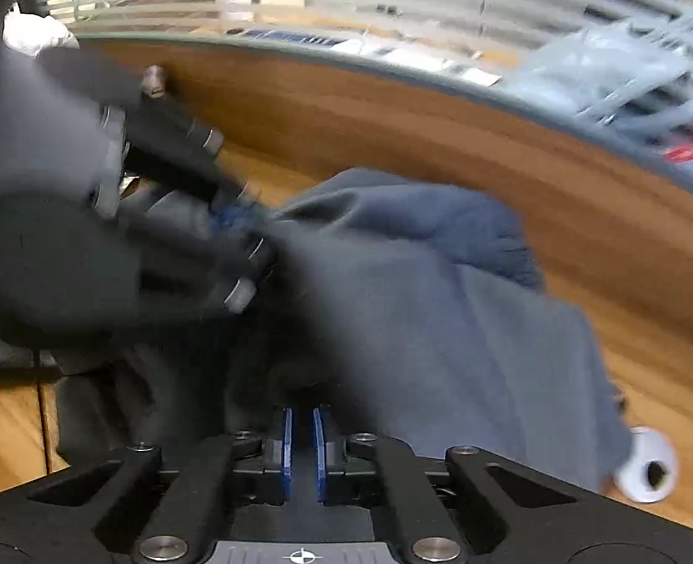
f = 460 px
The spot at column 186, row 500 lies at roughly 2.4 in from the camera.
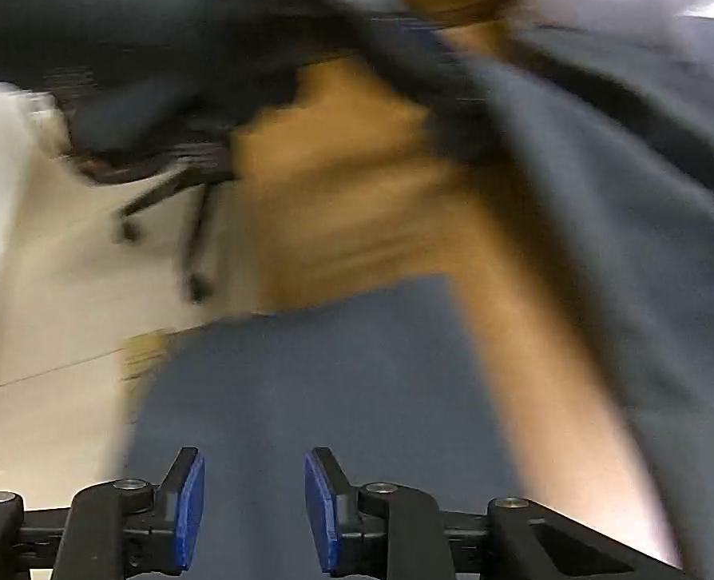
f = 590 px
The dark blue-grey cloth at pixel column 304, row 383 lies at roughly 11.0 in from the camera.
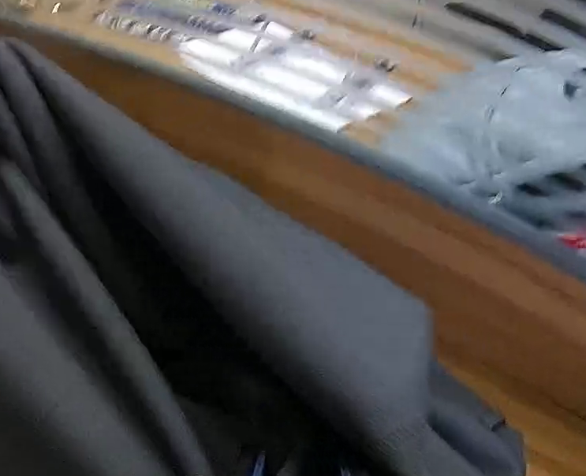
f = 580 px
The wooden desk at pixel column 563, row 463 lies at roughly 16.1 in from the camera.
